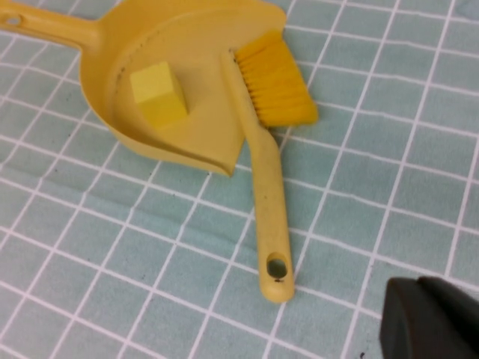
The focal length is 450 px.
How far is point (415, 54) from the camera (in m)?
0.395
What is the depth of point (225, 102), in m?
0.409
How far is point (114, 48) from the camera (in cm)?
45.0
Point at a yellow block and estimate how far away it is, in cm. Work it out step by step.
Position in the image: (159, 96)
Edge pixels: (148, 67), (169, 124)
Apparent size = √((169 - 148)² + (124 - 67)²) = 61 px
True size ≈ 5.1 cm
Distance from the camera = focal length × true size / apparent size = 450 × 5.1 / 61 = 37.6 cm
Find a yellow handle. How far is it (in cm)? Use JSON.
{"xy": [275, 263], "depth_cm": 32.2}
